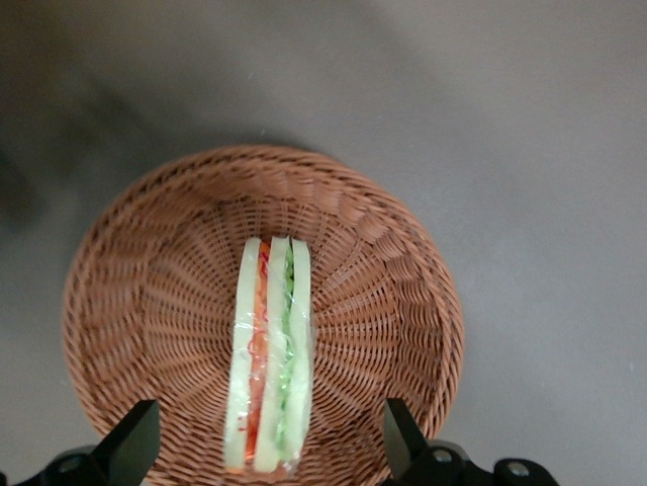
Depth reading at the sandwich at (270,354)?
24.5 centimeters, roughly.
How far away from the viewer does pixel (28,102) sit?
Pixel (28,102) sits about 30.4 centimeters away.
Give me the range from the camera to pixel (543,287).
Approximately 32.6 centimeters.
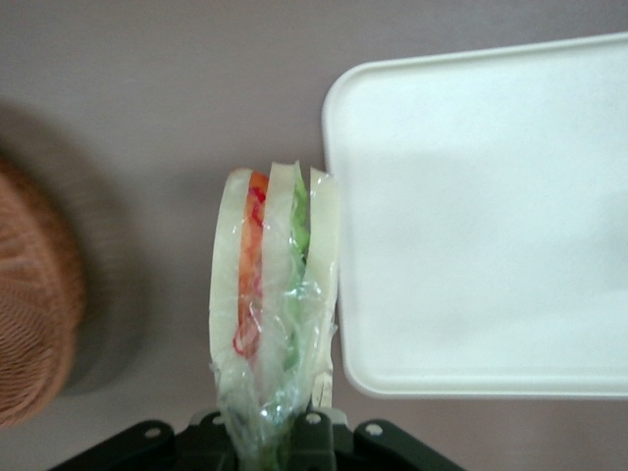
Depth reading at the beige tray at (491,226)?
28.0 centimeters, roughly.
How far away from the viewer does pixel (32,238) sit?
Pixel (32,238) sits about 27.7 centimeters away.
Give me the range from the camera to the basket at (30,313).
Approximately 32.8 centimeters.
